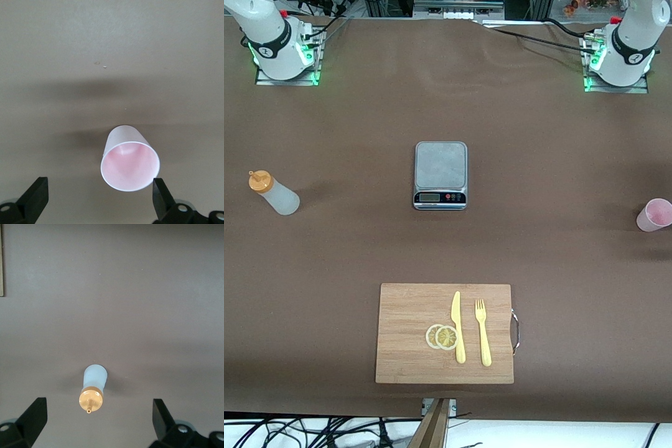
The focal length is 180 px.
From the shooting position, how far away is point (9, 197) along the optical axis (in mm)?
334

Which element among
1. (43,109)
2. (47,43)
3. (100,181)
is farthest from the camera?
(100,181)

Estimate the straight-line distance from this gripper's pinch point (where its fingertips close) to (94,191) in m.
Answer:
0.197

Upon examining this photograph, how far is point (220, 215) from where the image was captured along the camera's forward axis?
0.095 meters

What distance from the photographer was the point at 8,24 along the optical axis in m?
0.249

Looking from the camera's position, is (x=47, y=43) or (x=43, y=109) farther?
(x=43, y=109)

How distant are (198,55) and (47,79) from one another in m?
0.233

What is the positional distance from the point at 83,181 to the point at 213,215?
10.56 inches

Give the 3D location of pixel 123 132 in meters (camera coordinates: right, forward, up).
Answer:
(0.017, 0.265, -0.030)

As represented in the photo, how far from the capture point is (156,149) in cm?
32.0

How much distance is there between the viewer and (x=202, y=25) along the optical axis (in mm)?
262

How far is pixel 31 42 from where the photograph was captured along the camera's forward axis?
258mm

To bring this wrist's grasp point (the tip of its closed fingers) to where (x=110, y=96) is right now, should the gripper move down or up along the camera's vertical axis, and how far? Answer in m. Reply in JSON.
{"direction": "up", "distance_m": 0.089}

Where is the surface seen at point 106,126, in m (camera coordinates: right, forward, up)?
(-0.010, 0.301, -0.024)

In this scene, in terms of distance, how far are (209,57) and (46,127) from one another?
281 millimetres

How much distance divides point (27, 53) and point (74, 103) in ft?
0.321

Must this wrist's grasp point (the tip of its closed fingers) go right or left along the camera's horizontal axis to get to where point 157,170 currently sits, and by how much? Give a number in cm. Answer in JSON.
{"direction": "right", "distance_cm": 7.0}

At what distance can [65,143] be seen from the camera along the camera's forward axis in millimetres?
307

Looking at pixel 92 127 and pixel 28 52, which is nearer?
pixel 28 52

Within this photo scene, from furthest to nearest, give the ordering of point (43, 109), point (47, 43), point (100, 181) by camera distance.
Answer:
point (100, 181) > point (43, 109) > point (47, 43)

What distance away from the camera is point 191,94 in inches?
11.52

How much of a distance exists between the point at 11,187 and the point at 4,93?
176 mm

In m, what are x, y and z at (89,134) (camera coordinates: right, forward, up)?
(-0.038, 0.305, -0.038)

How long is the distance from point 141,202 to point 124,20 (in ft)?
1.071

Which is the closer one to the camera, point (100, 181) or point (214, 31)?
point (214, 31)

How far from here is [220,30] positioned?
10.45 inches

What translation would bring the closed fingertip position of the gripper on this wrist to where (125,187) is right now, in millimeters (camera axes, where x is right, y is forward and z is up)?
(29, 83, -39)
